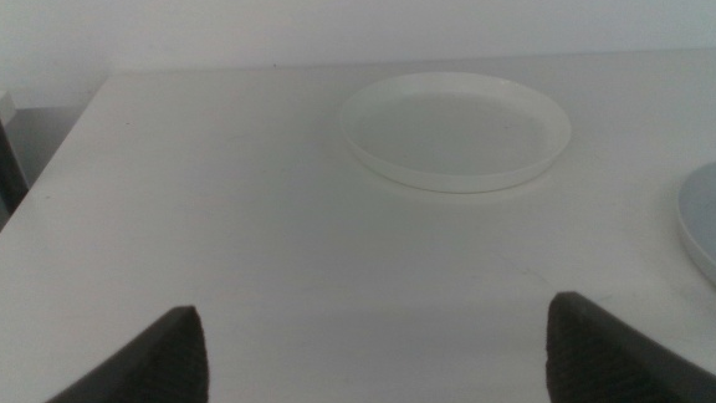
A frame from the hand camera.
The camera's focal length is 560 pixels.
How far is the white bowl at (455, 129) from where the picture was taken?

48.0 centimetres.

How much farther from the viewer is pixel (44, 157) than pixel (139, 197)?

24.0 centimetres.

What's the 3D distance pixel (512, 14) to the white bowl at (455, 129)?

18.8 centimetres.

